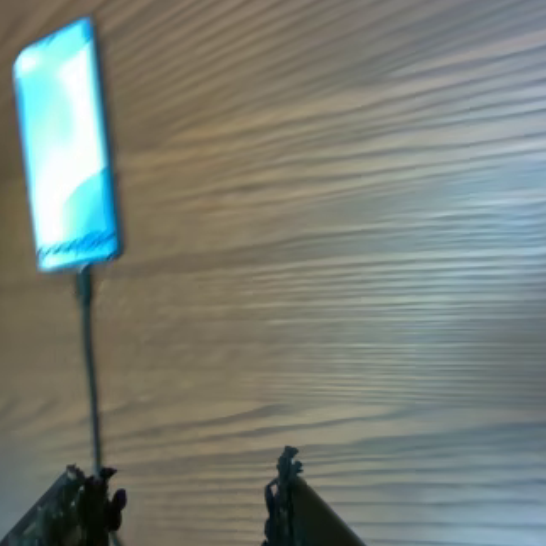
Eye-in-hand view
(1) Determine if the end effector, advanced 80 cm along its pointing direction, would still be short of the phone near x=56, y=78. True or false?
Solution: False.
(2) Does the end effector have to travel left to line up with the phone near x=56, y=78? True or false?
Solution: True.
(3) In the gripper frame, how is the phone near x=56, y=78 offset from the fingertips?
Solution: Left: 9.5 cm, up: 5.3 cm, forward: 32.7 cm.
